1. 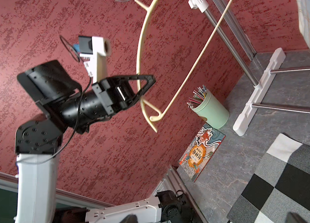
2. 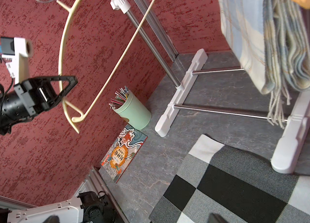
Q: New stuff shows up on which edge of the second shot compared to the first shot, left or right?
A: right
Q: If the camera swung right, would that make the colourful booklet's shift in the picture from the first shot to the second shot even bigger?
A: yes
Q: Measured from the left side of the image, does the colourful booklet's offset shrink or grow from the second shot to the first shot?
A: grow
